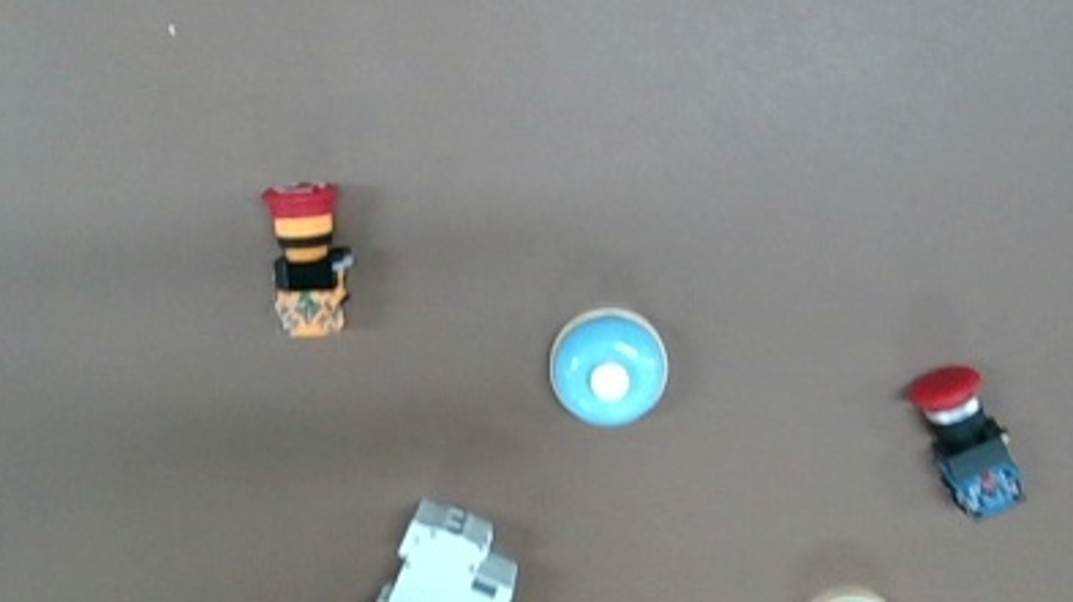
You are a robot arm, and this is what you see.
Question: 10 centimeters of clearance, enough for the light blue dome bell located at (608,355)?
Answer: Yes

